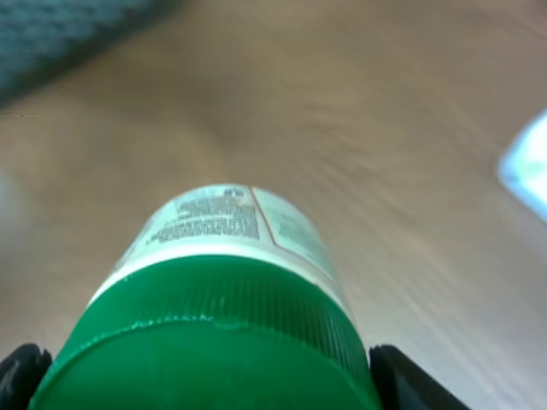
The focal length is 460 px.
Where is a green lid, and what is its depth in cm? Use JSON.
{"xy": [211, 365], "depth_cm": 7.1}
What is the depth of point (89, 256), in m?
0.433
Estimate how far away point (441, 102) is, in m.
0.437
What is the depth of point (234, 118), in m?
0.476
